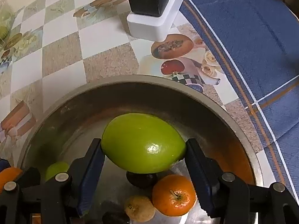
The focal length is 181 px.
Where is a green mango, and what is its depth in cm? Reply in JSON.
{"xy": [144, 147], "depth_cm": 9.6}
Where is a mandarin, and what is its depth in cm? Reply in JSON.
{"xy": [174, 195], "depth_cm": 12.2}
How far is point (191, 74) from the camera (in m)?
0.193
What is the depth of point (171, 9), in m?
0.205
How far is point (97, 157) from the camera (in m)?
0.100
